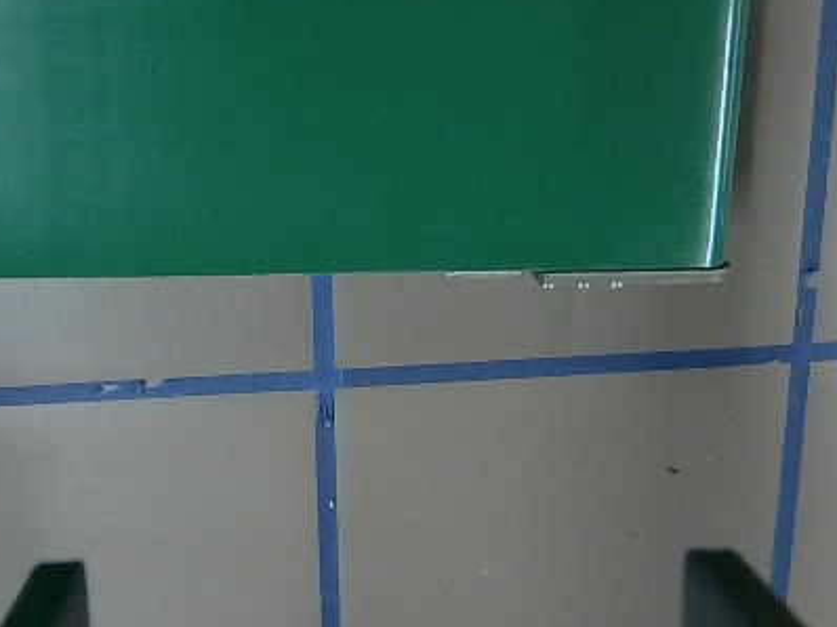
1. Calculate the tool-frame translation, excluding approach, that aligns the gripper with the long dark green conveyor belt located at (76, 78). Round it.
It's 10 centimeters to the left and 9 centimeters up.
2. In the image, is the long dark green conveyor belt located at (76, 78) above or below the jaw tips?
In the image, the long dark green conveyor belt located at (76, 78) is above the jaw tips.
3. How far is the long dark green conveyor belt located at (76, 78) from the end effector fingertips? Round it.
Estimated at 26 centimeters.
